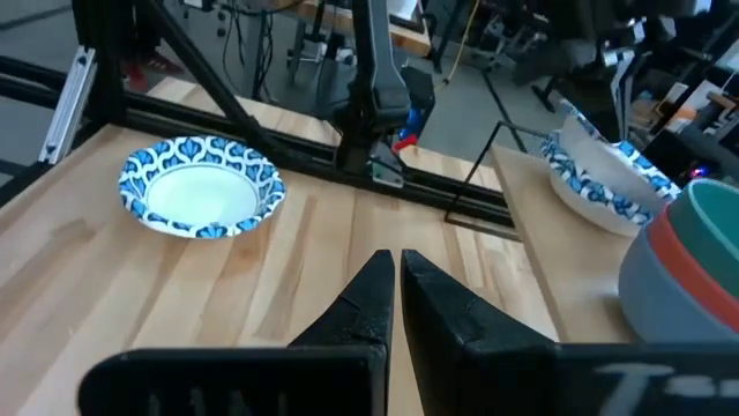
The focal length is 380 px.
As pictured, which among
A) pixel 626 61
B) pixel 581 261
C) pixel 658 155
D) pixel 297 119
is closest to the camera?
pixel 626 61

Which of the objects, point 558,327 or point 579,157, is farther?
point 579,157

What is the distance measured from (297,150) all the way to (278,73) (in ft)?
7.115

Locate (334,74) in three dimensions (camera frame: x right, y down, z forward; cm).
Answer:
(-24.8, -97.7, 280.4)

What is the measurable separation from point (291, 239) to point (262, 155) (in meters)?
0.162

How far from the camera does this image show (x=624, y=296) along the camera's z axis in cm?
29.5

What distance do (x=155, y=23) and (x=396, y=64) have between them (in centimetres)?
114.3

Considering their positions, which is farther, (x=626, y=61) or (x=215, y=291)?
(x=215, y=291)

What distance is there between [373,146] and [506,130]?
303.5 cm

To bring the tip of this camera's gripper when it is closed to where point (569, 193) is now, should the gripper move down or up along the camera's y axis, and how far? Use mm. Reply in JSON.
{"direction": "up", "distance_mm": 31}

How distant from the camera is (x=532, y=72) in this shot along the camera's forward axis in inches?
11.83

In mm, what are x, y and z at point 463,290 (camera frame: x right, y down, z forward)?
(20, 18, 78)

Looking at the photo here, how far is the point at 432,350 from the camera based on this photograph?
0.238 ft

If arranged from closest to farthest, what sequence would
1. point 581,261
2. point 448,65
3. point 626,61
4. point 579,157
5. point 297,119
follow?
point 626,61 < point 581,261 < point 579,157 < point 297,119 < point 448,65

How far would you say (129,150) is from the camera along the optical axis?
514 mm

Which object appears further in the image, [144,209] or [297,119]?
[297,119]

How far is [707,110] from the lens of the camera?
10.161ft

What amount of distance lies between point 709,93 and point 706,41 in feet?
3.472

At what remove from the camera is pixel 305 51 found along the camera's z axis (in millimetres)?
2952

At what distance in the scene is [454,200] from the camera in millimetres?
617

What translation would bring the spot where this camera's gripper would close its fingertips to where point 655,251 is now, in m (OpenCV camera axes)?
(0.194, 0.014, 0.154)

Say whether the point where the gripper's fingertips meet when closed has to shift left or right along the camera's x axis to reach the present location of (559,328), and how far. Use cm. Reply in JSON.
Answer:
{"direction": "right", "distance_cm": 13.8}

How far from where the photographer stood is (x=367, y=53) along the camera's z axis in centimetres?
50.6

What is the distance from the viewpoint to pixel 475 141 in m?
2.898

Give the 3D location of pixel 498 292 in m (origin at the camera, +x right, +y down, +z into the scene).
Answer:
(0.178, 0.119, 0.507)

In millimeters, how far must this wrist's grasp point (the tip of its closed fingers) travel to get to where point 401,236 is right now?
433

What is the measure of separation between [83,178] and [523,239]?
1.683 ft
